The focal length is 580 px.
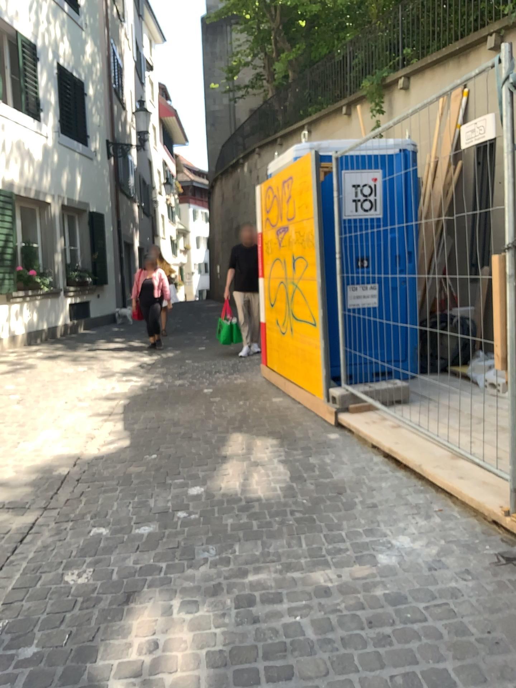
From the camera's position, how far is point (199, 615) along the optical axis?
7.18 ft

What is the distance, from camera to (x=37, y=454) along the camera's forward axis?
166 inches

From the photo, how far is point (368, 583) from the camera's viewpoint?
7.66ft

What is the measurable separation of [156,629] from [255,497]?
122 centimetres

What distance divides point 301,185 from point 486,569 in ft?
10.8

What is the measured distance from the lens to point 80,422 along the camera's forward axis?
197 inches

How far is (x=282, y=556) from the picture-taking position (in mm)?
2592

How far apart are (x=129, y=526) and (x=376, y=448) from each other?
1743mm

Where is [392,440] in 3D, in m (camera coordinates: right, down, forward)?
(0.86, 0.64, 3.75)

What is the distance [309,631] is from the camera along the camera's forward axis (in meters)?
2.05

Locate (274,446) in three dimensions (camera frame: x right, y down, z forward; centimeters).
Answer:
(11, 74, 414)

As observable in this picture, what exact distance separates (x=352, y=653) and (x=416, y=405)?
2627 mm

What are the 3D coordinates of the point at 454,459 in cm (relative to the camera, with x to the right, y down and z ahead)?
(108, 65, 321)

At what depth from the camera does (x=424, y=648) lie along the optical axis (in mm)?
1940

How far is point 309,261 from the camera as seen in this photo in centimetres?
488

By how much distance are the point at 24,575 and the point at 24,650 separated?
1.79ft

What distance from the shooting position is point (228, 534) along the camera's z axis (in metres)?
2.83
